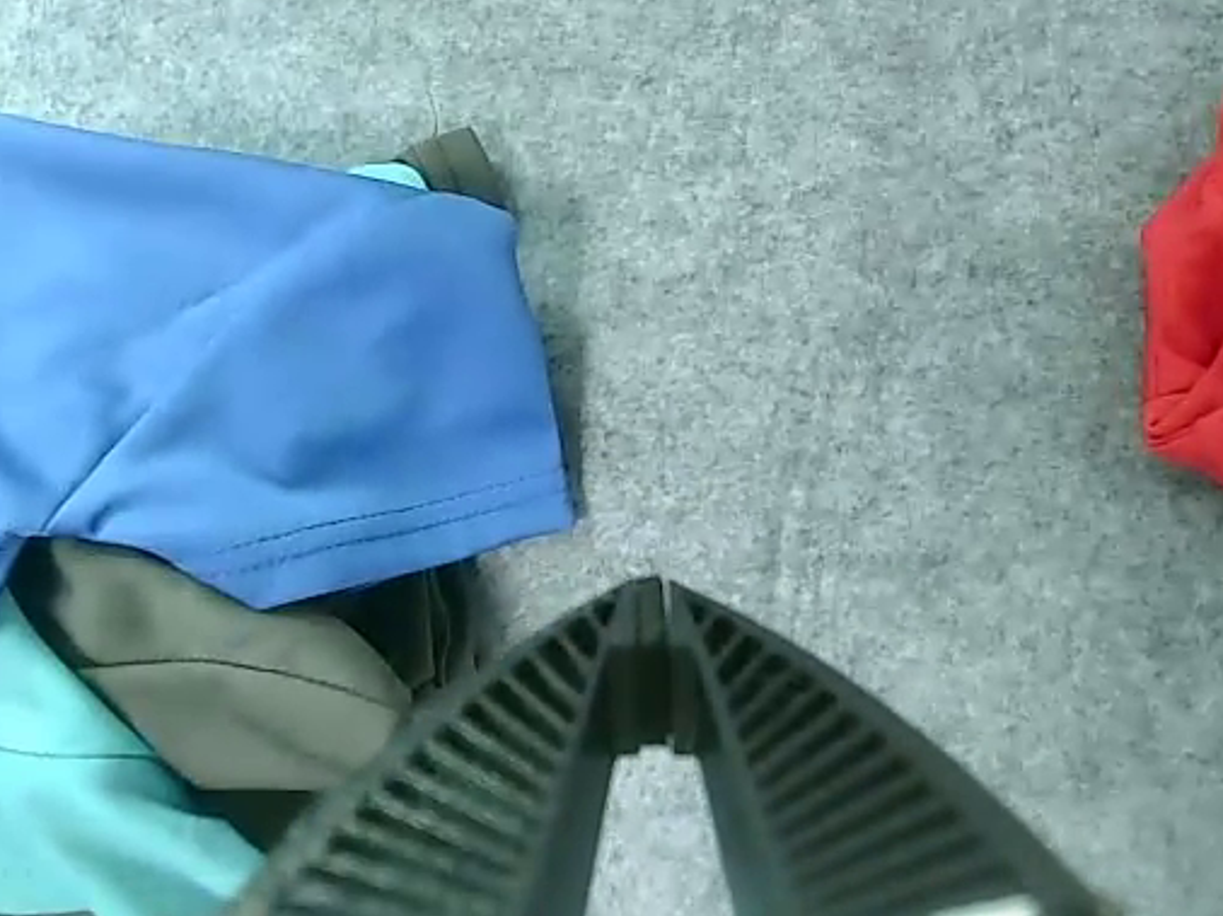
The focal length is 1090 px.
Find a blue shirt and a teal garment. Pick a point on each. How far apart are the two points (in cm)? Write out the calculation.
Blue shirt: at (257, 373), depth ~ 26.5 cm
Teal garment: at (73, 820), depth ~ 24.7 cm
Gap across the image ~ 10.8 cm
Depth gap = 26.5 - 24.7 = 1.8 cm
Total distance = sqrt(gap across the image**2 + depth gap**2) = sqrt(10.8**2 + 1.8**2) = 10.9 cm
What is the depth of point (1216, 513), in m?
0.28
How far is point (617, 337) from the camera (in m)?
0.31
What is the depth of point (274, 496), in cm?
26.0
